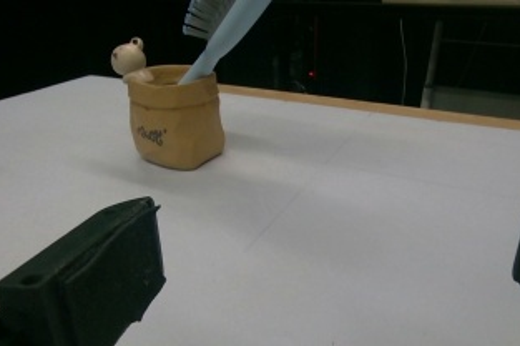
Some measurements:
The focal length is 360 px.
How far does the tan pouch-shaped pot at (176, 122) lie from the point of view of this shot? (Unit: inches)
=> 11.7
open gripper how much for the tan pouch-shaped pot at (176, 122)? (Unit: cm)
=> 7.6
